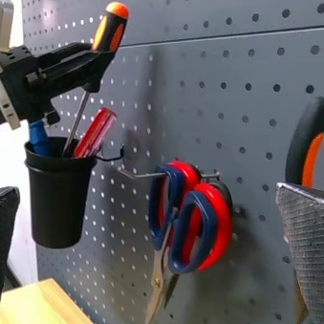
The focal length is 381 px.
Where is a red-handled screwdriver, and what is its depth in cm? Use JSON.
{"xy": [94, 133], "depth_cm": 41.6}
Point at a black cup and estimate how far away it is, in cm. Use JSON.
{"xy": [60, 198], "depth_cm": 42.6}
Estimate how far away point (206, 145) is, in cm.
33.4
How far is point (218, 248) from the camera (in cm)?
31.0
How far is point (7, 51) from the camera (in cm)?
32.3
